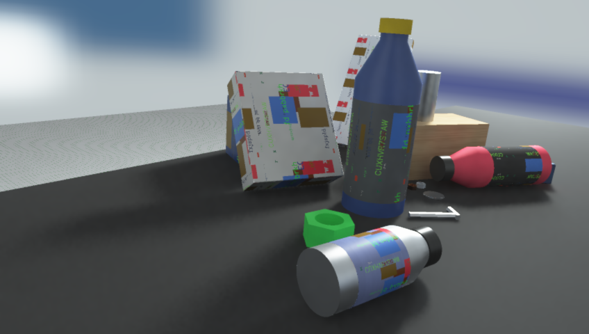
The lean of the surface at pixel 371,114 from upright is 0 deg.
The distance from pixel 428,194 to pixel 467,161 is 2.5 inches.
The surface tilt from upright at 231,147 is 0 deg.
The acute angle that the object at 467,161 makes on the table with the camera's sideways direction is 19 deg.
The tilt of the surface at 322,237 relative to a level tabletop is 90 deg.
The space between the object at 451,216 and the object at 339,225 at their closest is 3.3 inches.
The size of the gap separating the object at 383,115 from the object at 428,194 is 1.7 inches.
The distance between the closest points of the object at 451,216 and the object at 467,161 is 2.4 inches.
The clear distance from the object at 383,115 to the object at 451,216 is 0.3 inches.
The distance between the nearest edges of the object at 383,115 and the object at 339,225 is 2.1 inches.
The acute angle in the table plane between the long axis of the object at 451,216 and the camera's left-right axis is 7 deg.
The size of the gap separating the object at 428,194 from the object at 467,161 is 0.6 inches.
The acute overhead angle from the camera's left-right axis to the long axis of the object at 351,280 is 36 deg.
